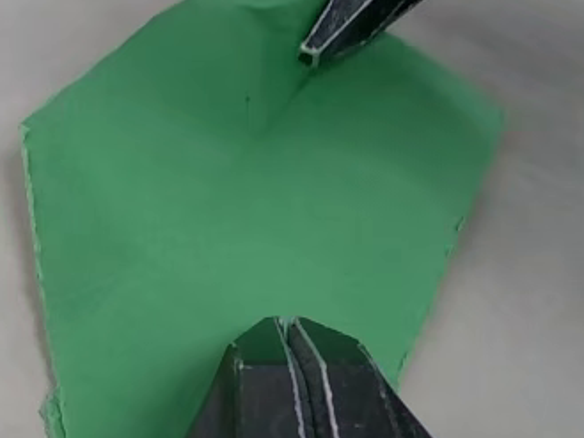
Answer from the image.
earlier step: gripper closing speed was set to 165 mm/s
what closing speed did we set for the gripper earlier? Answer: the gripper closing speed was set to 165 mm/s.
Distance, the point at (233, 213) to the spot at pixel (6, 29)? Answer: 6 centimetres.
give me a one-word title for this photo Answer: gripping
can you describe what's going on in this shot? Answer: a flat green piece that looks like cloth or paper lies on a pale grey surface. dark gripper parts come in from the top and bottom edges, and the green piece looks creased near the top one.
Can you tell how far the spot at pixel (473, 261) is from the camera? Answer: 12 centimetres.
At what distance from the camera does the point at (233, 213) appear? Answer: 11 centimetres.
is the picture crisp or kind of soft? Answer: it's kind of soft, with blurry edges in places.
